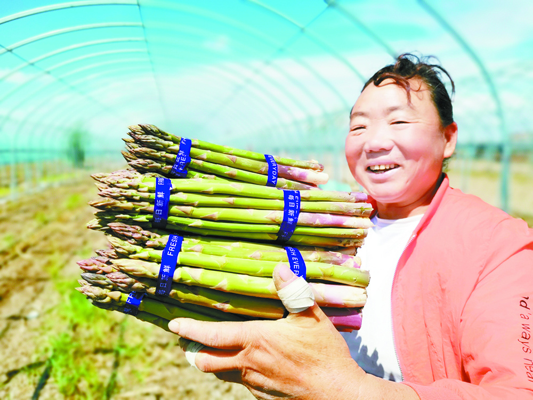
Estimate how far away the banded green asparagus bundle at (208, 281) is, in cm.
40.7
